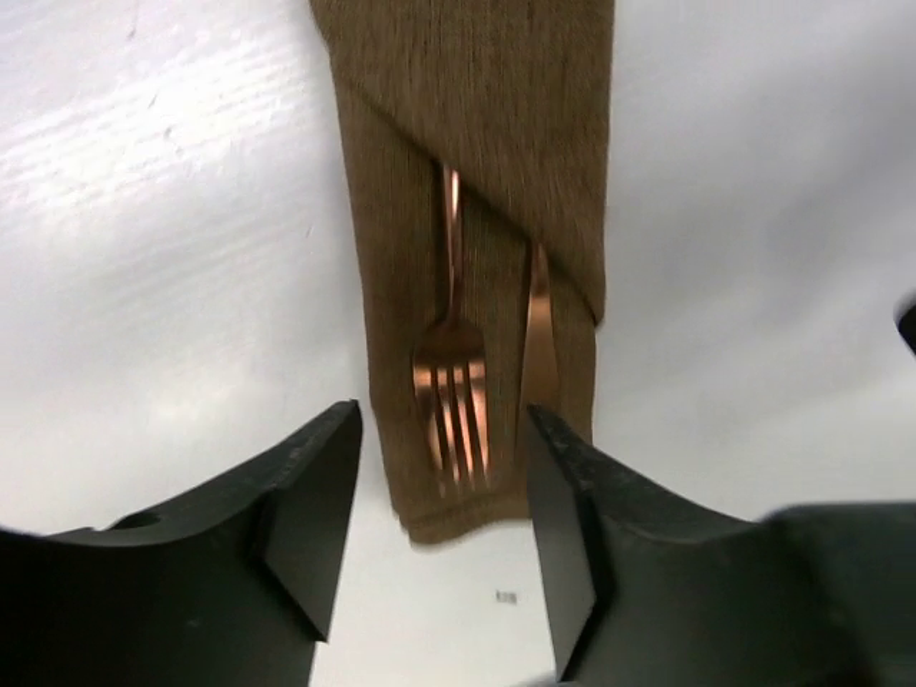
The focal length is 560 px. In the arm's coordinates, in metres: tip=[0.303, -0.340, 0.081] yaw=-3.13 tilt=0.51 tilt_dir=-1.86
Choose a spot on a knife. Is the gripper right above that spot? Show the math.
Knife: at (540, 337)
Spot straight below the gripper: (422, 345)
Error right in the picture ~ 0.042 m
Error up in the picture ~ 0.000 m
Picture right, in the arm's axes = (cos(yaw), sin(yaw)) = (cos(-3.13), sin(-3.13)) = (-1.000, -0.012)
Picture up, in the arm's axes = (-sin(yaw), cos(yaw)) = (0.012, -1.000)
Move = error right * picture right + error up * picture up = 0.042 * (-1.000, -0.012) + 0.000 * (0.012, -1.000) = (-0.042, -0.001) m
New position = tip + move = (0.303, -0.340) + (-0.042, -0.001) = (0.261, -0.341) m
Distance to move = sqrt((-0.042)**2 + (-0.001)**2) = 0.042 m
Lined up (within 0.02 m)? 0.042 >= 0.02, so no
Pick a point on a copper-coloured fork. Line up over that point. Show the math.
Copper-coloured fork: at (451, 394)
Spot straight below the gripper: (422, 345)
Error right in the picture ~ 0.010 m
Error up in the picture ~ -0.019 m
Picture right, in the arm's axes = (cos(yaw), sin(yaw)) = (cos(-3.13), sin(-3.13)) = (-1.000, -0.012)
Picture up, in the arm's axes = (-sin(yaw), cos(yaw)) = (0.012, -1.000)
Move = error right * picture right + error up * picture up = 0.010 * (-1.000, -0.012) + (-0.019) * (0.012, -1.000) = (-0.010, 0.019) m
New position = tip + move = (0.303, -0.340) + (-0.010, 0.019) = (0.293, -0.321) m
Distance to move = sqrt((-0.010)**2 + 0.019**2) = 0.021 m
Lined up to begin with (within 0.02 m)? 0.021 >= 0.02, so no
